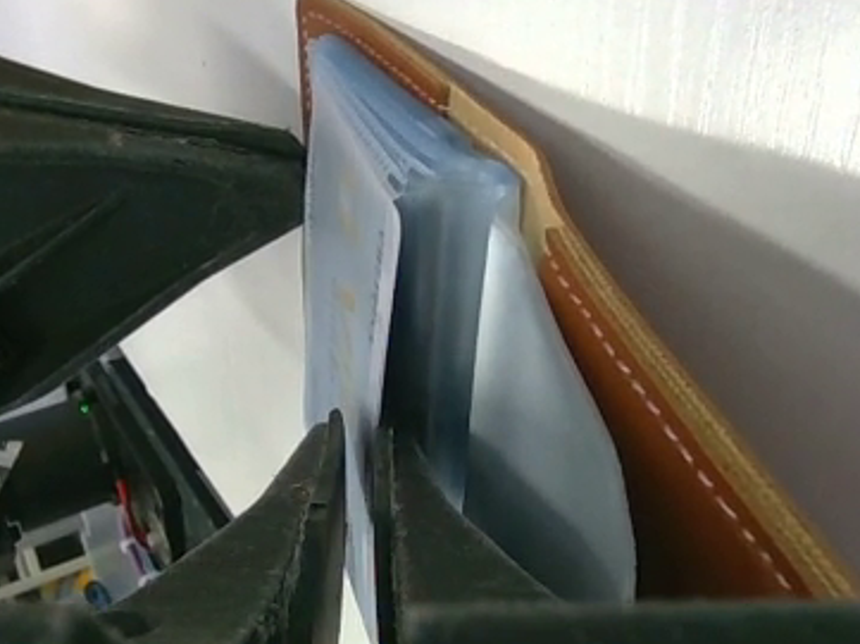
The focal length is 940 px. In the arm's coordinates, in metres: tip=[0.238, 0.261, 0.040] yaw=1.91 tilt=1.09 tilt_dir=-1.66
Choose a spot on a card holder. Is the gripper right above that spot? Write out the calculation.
Card holder: pixel (718, 530)
Where the gripper would land: (499, 398)
Error right in the picture: about 0.061 m
Error up in the picture: about 0.024 m, after correcting for the viewing angle (in raw pixels, the point is below the landing spot)
Picture right, in the arm's axes = (cos(yaw), sin(yaw)) = (cos(1.91), sin(1.91)) = (-0.333, 0.943)
Picture up, in the arm's axes = (-sin(yaw), cos(yaw)) = (-0.943, -0.333)
Move = error right * picture right + error up * picture up = 0.061 * (-0.333, 0.943) + 0.024 * (-0.943, -0.333) = (-0.043, 0.050) m
New position = tip + move = (0.238, 0.261) + (-0.043, 0.050) = (0.195, 0.311) m
Length of the move = sqrt((-0.043)^2 + 0.050^2) = 0.066 m
Lined up (within 0.02 m)? 0.066 >= 0.02, so no
